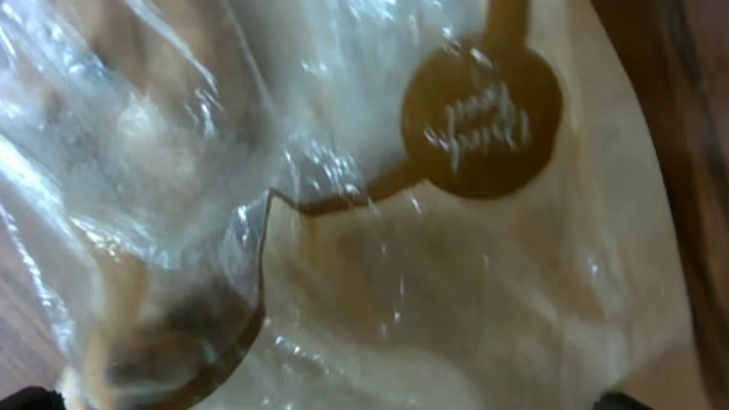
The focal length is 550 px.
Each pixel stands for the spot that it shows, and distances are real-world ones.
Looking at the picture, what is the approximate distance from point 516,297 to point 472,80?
40mm

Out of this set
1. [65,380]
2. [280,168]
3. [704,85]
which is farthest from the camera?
[65,380]

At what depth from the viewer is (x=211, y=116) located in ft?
0.337

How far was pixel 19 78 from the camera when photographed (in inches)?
4.42

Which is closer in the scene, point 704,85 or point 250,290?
point 704,85

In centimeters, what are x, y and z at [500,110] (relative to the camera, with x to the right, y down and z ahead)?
(2.2, -1.5, 8.9)

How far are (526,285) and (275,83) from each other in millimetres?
57

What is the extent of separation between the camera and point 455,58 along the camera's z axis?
88 mm

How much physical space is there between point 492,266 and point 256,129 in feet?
0.163

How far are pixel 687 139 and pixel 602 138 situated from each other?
12mm

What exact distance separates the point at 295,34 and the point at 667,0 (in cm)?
5.6

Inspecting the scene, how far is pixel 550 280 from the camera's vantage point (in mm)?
98

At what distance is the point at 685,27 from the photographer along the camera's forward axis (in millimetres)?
80

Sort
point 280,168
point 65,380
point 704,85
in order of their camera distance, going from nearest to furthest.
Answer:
1. point 704,85
2. point 280,168
3. point 65,380

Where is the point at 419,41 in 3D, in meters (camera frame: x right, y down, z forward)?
(0.009, -0.026, 0.089)

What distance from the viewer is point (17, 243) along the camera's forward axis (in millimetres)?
142

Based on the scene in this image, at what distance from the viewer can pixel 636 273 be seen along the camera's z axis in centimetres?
9.5

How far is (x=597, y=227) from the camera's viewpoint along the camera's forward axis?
93 millimetres

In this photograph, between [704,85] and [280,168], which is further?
[280,168]

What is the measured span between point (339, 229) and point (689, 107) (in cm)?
5.9

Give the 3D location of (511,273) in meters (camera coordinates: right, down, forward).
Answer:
(0.026, 0.012, 0.099)

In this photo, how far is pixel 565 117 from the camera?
0.088 metres
